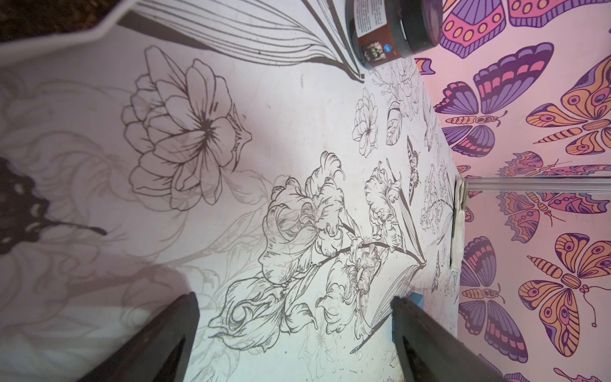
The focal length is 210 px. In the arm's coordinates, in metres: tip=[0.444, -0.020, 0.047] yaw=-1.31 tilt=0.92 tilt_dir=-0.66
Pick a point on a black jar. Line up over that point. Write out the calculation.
Black jar: pixel (397, 28)
Going straight down, the gripper lands at: (253, 285)
Error right in the picture ≈ 0.101 m
Error up in the picture ≈ 0.169 m
Picture right, in the arm's axes = (cos(yaw), sin(yaw)) = (cos(-1.31), sin(-1.31)) = (0.258, -0.966)
Picture up, in the arm's axes = (-sin(yaw), cos(yaw)) = (0.966, 0.258)
Move = error right * picture right + error up * picture up = 0.101 * (0.258, -0.966) + 0.169 * (0.966, 0.258) = (0.189, -0.054) m
Target = tip + move = (0.444, -0.020) + (0.189, -0.054) = (0.633, -0.074) m
Distance to move = sqrt(0.189^2 + (-0.054)^2) = 0.197 m
Lined up to begin with (within 0.02 m)? 0.197 >= 0.02, so no
